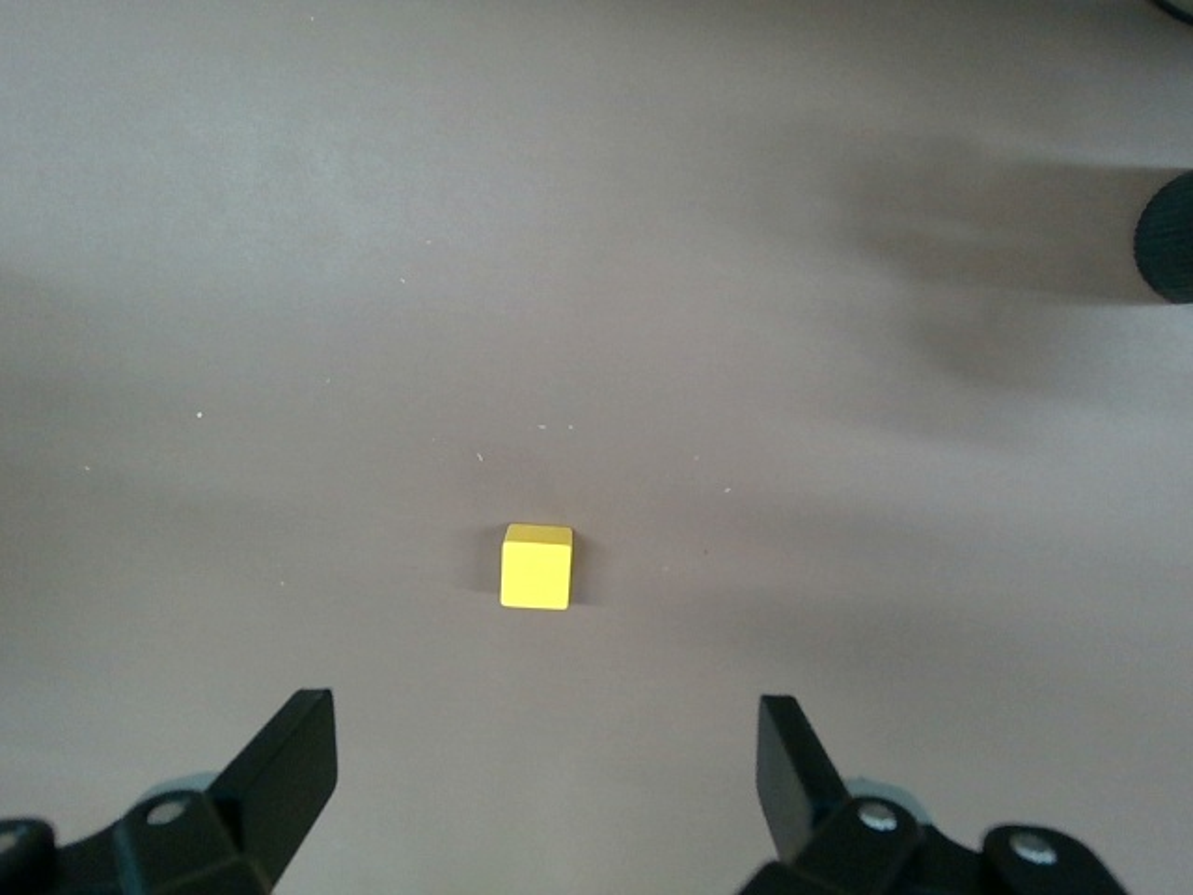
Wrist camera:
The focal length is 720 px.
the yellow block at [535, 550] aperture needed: 0.049 meters
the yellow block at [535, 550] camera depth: 0.525 meters
